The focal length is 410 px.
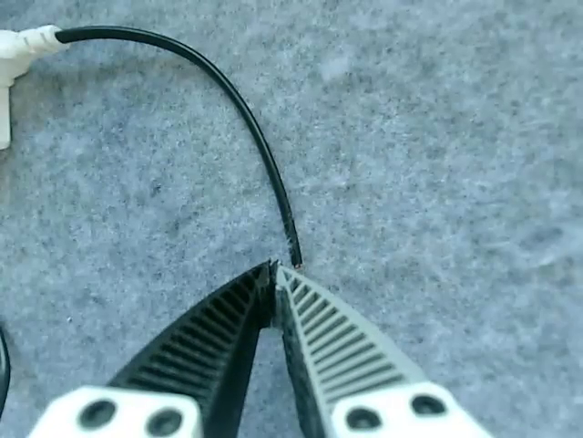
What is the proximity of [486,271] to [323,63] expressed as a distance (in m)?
0.087

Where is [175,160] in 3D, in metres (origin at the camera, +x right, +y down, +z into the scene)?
(-0.044, -0.023, 0.155)

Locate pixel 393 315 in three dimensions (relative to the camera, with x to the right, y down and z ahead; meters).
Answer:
(0.034, 0.031, 0.136)

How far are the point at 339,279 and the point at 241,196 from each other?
0.046m

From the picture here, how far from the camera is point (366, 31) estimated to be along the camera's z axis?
0.457ft

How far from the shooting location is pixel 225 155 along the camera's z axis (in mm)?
150

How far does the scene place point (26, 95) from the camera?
17.3 centimetres

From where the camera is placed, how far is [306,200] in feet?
0.472

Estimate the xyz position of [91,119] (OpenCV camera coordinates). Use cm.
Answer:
(-8.0, -4.0, 16.5)

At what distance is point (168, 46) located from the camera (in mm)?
153

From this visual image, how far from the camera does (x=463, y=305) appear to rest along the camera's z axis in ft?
0.429

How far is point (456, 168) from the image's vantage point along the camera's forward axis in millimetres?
132

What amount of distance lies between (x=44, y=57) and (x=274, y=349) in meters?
0.149

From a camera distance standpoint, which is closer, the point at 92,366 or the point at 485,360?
the point at 485,360

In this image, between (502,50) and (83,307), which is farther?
(83,307)

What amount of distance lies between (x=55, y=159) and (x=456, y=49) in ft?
0.514

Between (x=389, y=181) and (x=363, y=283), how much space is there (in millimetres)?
35

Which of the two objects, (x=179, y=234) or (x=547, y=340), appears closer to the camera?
(x=547, y=340)

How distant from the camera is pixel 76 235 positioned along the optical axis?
0.166m

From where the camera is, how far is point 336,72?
0.142 meters

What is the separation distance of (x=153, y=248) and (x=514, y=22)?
14.5 cm
